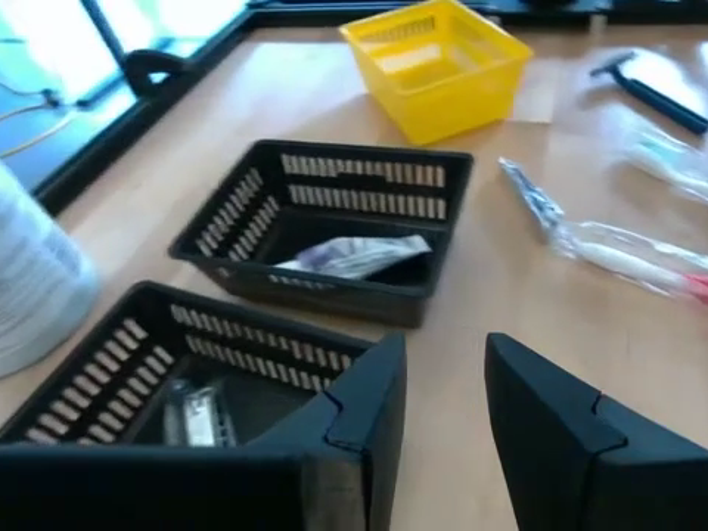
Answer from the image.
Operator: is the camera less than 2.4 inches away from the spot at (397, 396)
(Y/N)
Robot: N
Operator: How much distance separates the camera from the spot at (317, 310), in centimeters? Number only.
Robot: 28.6
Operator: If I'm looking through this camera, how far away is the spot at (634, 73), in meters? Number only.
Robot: 0.408
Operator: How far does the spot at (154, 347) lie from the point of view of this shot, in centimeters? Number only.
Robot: 26.7
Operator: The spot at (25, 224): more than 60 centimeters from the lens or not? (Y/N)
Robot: N
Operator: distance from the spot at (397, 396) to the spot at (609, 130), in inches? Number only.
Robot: 14.2
